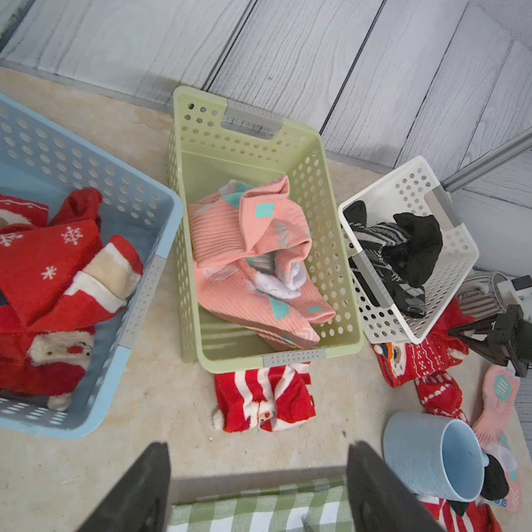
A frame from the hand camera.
The green basket at (215, 154), left of the hand or right of it?
A) left
B) right
Answer:
A
Compute the up-down displacement of the green basket at (215, 154) from the gripper's pointing axis in the gripper's frame.
A) 49 mm up
B) 49 mm down
Answer:
A
How far ahead of the fingertips, along the gripper's axis, is the green basket at (215, 154)?
A) 380 mm
B) 71 mm
C) 125 mm
D) 218 mm
Answer:
A
